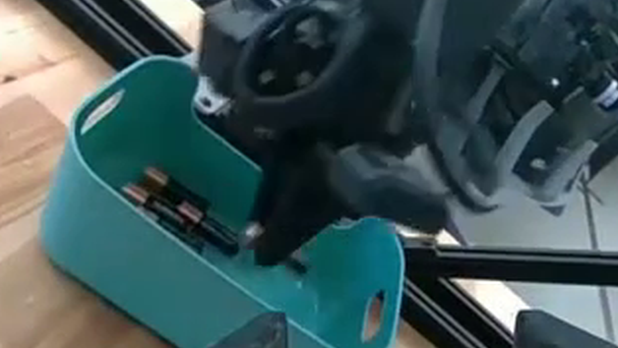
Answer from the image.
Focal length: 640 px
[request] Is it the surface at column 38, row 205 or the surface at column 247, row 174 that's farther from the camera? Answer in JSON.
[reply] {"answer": "surface at column 247, row 174"}
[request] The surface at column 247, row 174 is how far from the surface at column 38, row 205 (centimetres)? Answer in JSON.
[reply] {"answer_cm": 13.5}
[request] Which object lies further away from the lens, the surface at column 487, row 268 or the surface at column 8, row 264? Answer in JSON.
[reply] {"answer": "surface at column 487, row 268"}
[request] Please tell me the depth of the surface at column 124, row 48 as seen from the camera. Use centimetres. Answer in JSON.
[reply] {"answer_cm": 50.2}
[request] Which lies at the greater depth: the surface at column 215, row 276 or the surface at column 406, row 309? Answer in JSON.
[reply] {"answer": "surface at column 406, row 309"}
